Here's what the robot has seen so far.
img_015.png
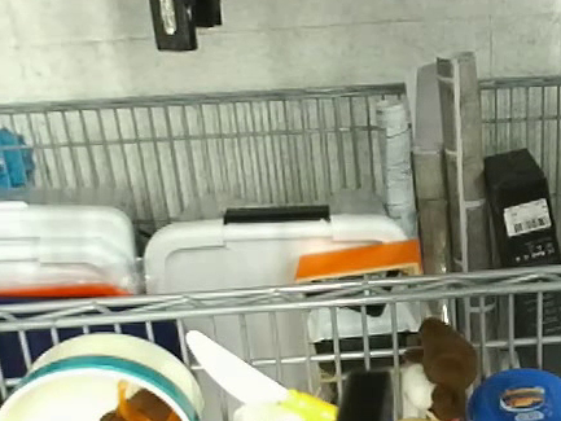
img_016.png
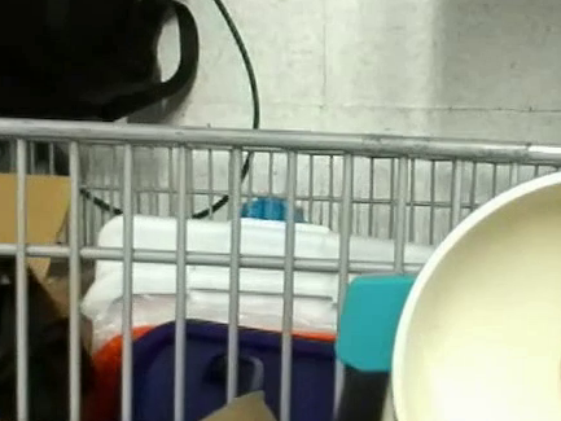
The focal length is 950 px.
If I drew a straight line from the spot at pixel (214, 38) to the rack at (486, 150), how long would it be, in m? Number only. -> 0.812
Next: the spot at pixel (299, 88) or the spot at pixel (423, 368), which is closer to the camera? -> spot at pixel (423, 368)
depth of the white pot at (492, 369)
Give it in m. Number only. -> 0.305
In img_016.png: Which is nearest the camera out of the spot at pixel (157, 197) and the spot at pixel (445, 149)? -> spot at pixel (445, 149)
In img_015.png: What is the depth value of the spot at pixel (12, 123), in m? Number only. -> 1.310
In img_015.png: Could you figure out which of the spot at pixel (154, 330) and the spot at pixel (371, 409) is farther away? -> spot at pixel (154, 330)
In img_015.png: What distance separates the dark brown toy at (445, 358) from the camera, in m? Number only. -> 0.607
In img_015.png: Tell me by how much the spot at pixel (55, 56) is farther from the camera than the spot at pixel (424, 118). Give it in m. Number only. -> 0.183
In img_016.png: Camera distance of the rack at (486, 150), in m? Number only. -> 0.325
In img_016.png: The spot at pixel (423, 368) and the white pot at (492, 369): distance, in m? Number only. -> 0.031
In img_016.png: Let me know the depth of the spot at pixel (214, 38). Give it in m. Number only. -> 1.108
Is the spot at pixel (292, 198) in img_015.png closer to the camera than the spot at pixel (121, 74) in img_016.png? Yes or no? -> No
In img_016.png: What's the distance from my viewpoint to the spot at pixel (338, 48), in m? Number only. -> 1.072
